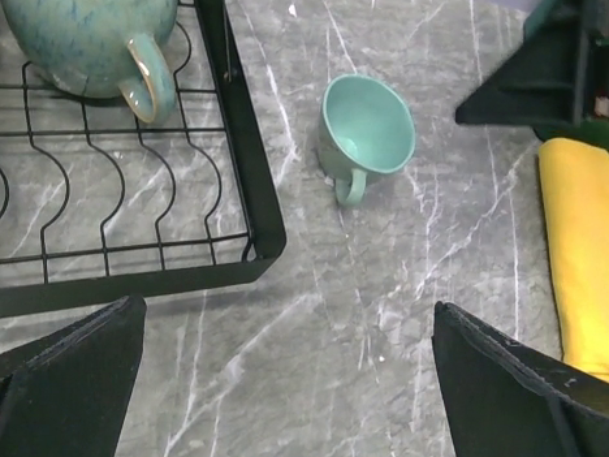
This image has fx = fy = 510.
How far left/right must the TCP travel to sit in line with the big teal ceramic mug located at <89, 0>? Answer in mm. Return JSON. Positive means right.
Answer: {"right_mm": -123}
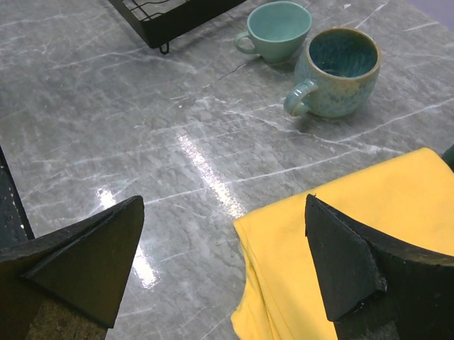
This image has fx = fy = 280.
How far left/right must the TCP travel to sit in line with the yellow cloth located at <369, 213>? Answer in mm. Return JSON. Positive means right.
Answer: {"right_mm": 159}
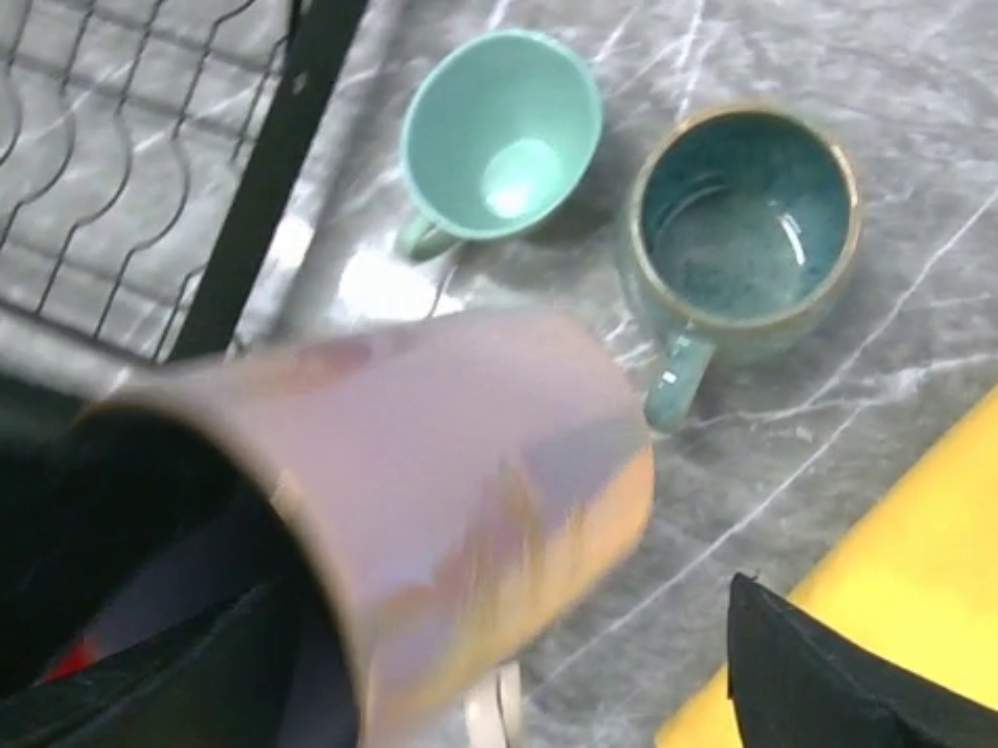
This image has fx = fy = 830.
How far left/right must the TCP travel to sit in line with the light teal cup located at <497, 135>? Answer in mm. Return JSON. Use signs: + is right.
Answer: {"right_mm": -16}
